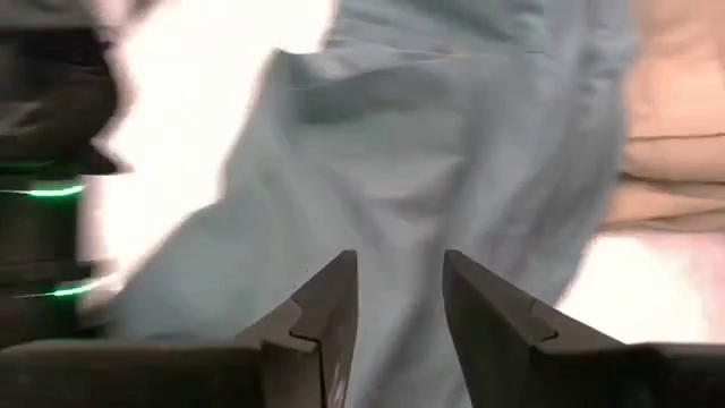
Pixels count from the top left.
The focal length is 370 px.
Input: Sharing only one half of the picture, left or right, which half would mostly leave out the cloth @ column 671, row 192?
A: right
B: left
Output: B
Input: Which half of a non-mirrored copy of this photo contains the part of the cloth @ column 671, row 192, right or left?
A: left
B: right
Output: B
